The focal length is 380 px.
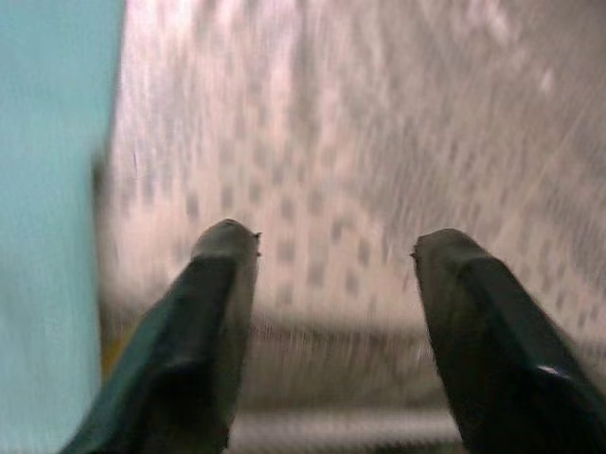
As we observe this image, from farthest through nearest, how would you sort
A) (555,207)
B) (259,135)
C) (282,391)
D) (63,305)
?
(555,207), (259,135), (282,391), (63,305)

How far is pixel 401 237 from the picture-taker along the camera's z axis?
178mm

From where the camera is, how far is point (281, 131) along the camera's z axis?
178mm

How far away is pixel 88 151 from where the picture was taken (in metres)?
0.131

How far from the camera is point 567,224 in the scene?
24.5 centimetres

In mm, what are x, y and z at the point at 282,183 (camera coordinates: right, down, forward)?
(-9, -17, 164)

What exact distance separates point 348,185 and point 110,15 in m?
0.127

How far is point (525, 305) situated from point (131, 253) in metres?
0.110

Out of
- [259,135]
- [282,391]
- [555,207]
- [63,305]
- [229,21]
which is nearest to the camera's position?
[63,305]

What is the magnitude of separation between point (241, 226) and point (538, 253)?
186 millimetres

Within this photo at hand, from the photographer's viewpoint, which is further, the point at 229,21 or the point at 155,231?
the point at 229,21

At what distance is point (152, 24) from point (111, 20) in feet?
0.060

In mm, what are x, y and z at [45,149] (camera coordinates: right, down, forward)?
(-84, -24, 124)

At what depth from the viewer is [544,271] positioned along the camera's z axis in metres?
0.212

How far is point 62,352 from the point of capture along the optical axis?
0.360 feet

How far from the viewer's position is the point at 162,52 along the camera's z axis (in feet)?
0.557

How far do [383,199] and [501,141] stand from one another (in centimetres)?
13.1

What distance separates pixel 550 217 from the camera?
0.241m

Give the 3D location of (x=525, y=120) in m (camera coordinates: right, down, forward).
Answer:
(0.170, -0.080, 0.294)

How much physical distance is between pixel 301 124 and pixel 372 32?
12.0 cm

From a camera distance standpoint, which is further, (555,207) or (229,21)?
(555,207)

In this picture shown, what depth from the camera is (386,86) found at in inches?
9.22

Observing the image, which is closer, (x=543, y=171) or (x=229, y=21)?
(x=229, y=21)
